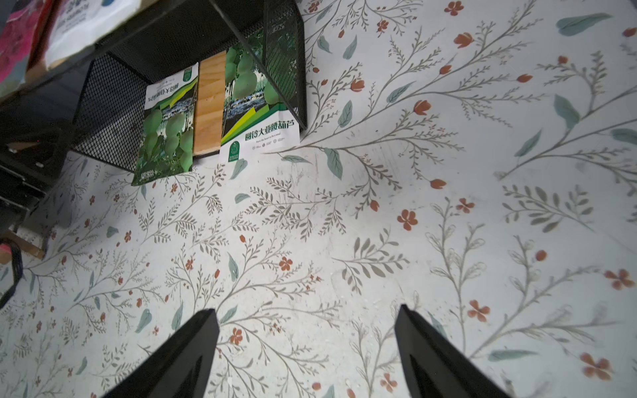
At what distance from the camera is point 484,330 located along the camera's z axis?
6.52 inches

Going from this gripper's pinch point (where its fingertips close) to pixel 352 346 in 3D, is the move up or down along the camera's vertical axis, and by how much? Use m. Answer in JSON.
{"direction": "down", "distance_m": 0.073}

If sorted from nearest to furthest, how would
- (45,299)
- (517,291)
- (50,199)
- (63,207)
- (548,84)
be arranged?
(517,291), (548,84), (45,299), (63,207), (50,199)

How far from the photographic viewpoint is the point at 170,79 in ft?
1.291

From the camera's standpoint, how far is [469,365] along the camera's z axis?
0.066 metres

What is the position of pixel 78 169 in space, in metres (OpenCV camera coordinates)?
(-0.475, -0.048, 0.460)

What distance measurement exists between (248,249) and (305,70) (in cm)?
22.2

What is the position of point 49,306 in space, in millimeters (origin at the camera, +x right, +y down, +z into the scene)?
(-446, 180, 384)

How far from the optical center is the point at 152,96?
0.400m

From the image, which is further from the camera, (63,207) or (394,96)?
(63,207)

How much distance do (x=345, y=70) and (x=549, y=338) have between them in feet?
0.932

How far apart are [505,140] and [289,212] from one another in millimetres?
208

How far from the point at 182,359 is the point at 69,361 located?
0.455 metres

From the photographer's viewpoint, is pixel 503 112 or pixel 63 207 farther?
pixel 63 207

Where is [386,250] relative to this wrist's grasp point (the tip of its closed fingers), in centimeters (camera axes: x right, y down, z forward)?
(7.0, -0.3, 10.9)

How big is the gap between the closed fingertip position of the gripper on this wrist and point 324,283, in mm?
127

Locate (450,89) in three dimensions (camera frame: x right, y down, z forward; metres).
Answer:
(0.137, -0.096, 0.216)

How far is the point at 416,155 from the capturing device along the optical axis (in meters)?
0.214

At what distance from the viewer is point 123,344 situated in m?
0.299

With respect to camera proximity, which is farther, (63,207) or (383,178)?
(63,207)

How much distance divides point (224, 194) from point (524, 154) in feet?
1.013

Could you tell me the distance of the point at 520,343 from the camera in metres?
0.157

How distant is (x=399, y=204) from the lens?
0.209 metres

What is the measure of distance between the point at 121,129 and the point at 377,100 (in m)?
0.472

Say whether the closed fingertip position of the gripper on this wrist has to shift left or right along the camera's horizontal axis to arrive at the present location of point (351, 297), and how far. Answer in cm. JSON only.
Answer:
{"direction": "right", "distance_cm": 3.9}

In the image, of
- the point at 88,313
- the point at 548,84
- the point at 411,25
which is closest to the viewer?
the point at 548,84

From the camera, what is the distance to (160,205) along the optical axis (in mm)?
335
